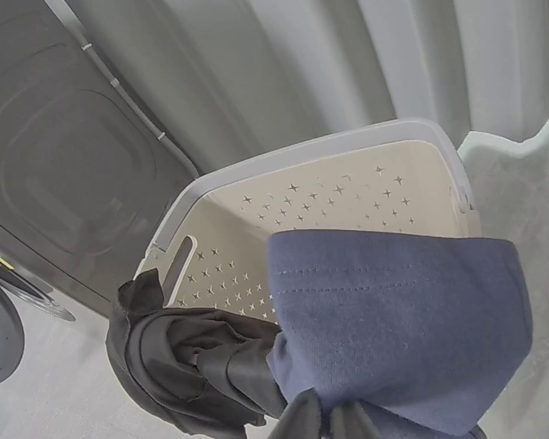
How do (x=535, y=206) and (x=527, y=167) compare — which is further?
(x=527, y=167)

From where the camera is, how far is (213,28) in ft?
1.92

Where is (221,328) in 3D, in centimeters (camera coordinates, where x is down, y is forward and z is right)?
(12.0, 32.2, -6.0)

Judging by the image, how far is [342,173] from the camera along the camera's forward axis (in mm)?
371

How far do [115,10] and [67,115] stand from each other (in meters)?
0.30

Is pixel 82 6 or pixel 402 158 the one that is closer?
pixel 402 158

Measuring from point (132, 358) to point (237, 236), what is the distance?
27.4cm

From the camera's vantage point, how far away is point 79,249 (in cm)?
47.9

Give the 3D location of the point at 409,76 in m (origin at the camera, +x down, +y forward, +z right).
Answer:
(-0.310, 0.566, 0.278)

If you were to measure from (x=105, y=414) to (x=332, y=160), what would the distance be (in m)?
0.95

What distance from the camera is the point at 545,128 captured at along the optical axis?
1.799 feet

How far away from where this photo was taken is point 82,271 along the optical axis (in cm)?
47.7

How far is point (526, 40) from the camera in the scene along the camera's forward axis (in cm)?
41.0

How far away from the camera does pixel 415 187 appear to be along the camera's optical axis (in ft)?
1.13

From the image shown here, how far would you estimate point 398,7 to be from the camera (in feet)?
1.51

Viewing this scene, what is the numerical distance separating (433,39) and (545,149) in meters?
0.39

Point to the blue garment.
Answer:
[401, 319]
